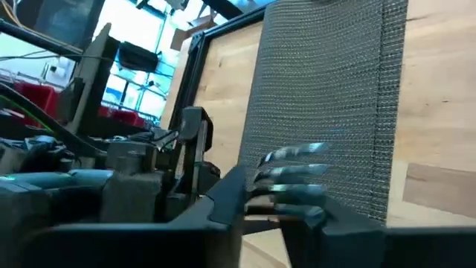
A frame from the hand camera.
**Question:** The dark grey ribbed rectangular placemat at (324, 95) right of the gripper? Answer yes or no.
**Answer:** Yes

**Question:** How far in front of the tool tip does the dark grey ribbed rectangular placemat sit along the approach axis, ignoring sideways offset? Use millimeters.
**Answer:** 275 millimetres

